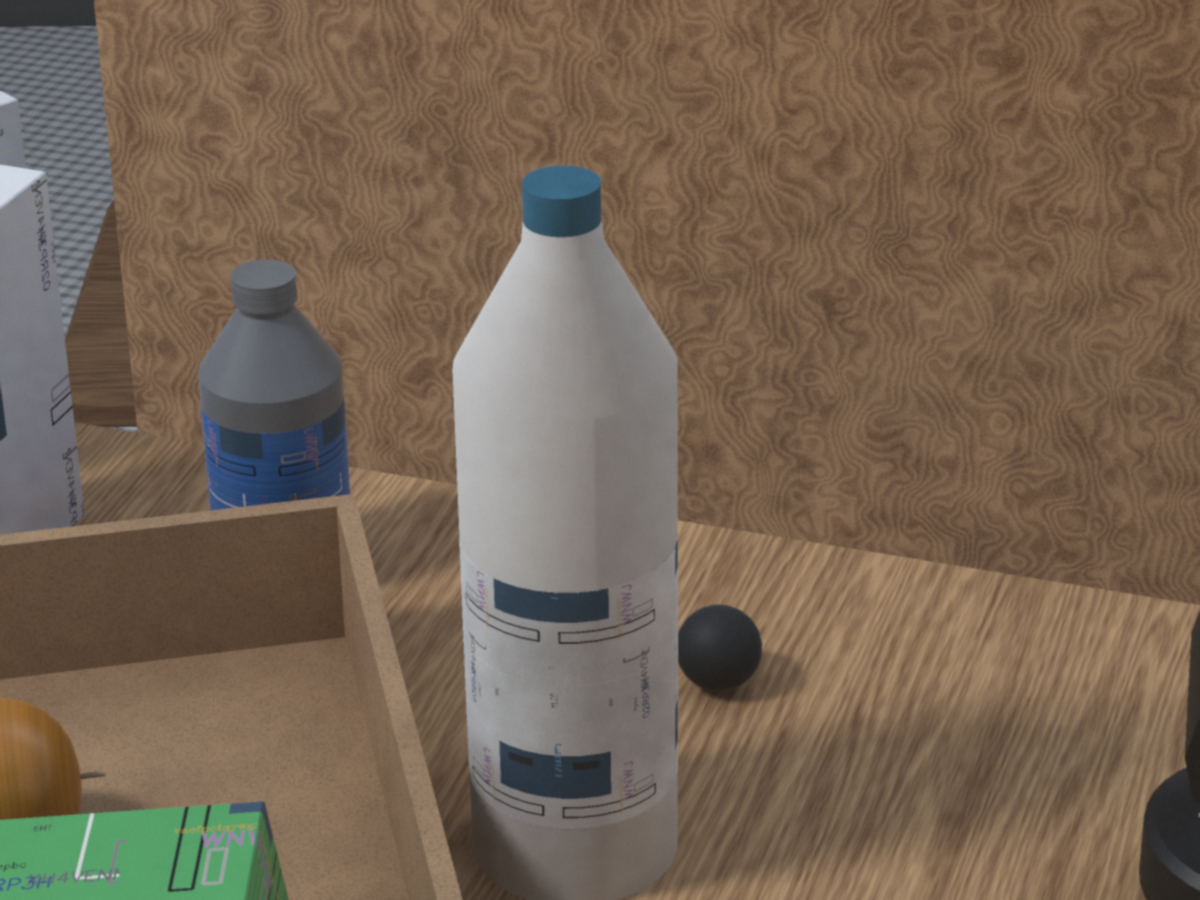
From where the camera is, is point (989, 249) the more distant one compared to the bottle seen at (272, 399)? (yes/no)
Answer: Yes
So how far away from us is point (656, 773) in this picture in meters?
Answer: 1.27 m
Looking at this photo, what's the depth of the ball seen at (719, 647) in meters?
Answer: 1.39 m
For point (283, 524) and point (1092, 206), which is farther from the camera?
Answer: Point (1092, 206)
